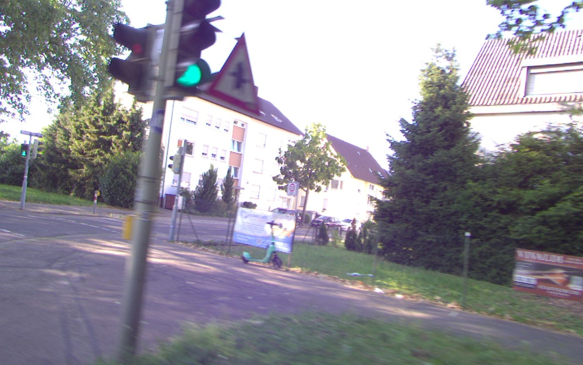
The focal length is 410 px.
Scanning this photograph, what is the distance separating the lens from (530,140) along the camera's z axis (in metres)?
15.4

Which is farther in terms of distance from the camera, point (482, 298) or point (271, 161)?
point (271, 161)

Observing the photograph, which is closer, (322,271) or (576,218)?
(322,271)

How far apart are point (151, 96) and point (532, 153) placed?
15.2 meters

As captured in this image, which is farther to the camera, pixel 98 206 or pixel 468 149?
pixel 98 206

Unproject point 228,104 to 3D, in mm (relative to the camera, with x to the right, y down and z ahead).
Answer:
(-580, -686, 3809)

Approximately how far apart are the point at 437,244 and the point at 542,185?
4077mm

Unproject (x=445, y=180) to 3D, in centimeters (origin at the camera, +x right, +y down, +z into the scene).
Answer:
(617, -6, 1688)

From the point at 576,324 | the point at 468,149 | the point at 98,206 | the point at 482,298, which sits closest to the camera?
the point at 576,324

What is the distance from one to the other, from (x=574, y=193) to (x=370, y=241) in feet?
27.1

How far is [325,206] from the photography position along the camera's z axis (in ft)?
195

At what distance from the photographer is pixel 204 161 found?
129ft

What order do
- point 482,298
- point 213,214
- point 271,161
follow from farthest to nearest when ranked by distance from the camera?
1. point 271,161
2. point 213,214
3. point 482,298

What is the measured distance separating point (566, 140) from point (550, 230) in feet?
10.1

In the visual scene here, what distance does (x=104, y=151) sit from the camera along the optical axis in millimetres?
31510

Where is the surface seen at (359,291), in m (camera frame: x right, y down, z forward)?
(1.55, 2.41, 9.39)

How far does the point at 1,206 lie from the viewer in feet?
61.2

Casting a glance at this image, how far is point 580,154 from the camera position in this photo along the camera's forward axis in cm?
1449

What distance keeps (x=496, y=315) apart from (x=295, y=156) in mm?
28690

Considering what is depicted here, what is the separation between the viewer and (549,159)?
14.8 metres

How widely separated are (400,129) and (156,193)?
1580cm

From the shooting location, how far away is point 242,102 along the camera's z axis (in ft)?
13.0

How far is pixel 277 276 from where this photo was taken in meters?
9.87
